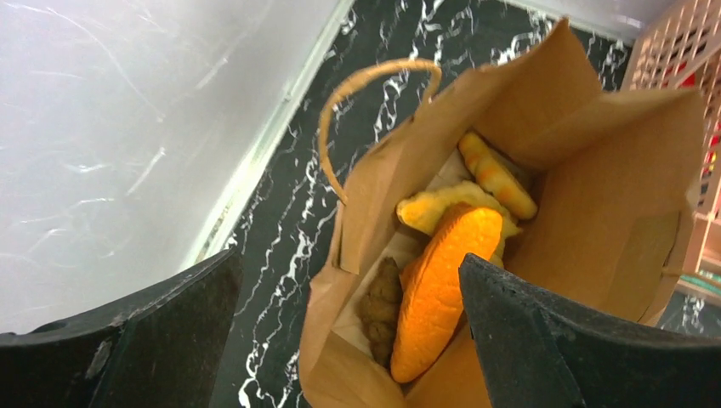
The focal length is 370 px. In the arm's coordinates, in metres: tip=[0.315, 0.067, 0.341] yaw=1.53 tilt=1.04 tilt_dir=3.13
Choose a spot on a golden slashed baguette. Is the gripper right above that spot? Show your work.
Golden slashed baguette: at (497, 174)
Spot straight below the gripper: (359, 260)
Error right in the image ≈ 0.153 m
Error up in the image ≈ 0.104 m
Image right, in the arm's axes = (cos(yaw), sin(yaw)) = (cos(1.53), sin(1.53)) = (0.041, 0.999)
Image up, in the arm's axes = (-sin(yaw), cos(yaw)) = (-0.999, 0.041)
Move = error right * image right + error up * image up = 0.153 * (0.041, 0.999) + 0.104 * (-0.999, 0.041) = (-0.098, 0.157) m
Goal = tip + move = (0.315, 0.067) + (-0.098, 0.157) = (0.217, 0.224) m
Distance to move = sqrt((-0.098)^2 + 0.157^2) = 0.185 m
Lined up (within 0.02 m)? 0.185 >= 0.02, so no
